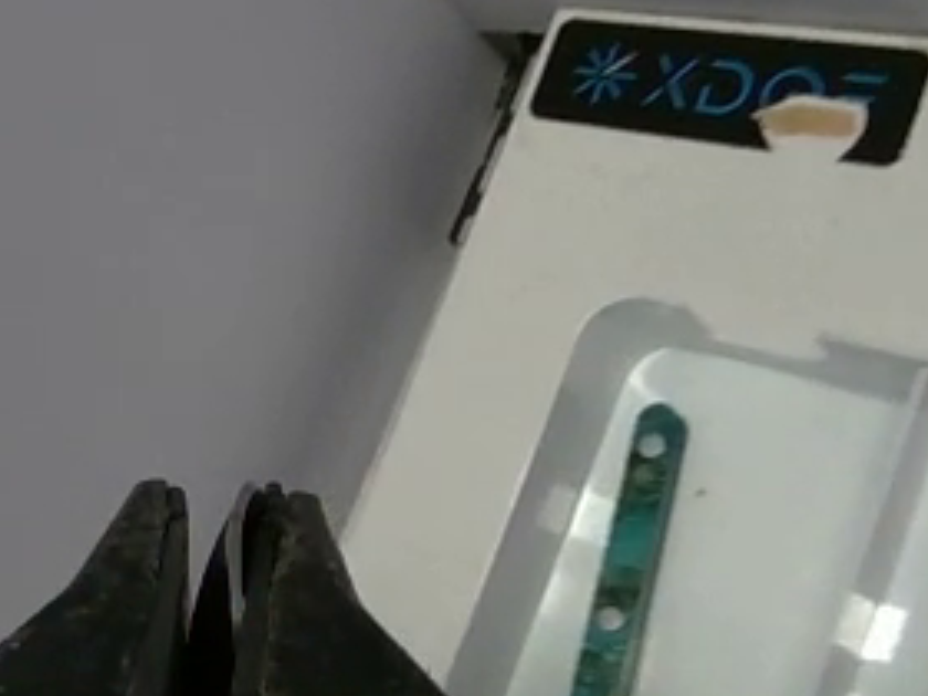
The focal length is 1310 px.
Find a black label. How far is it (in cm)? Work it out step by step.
Pixel: (621, 77)
Edges: (541, 75), (917, 109)
Span in pixels = sqrt((917 - 541)**2 + (109 - 75)**2) = 378 px
Real span ~ 10.9 cm
Distance = focal length * real span / span in pixels = 1310 * 10.9 / 378 = 37.8 cm
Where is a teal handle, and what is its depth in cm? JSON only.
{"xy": [614, 634], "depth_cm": 32.8}
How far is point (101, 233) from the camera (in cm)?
33.8
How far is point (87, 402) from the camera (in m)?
0.348
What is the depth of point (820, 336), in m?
0.298
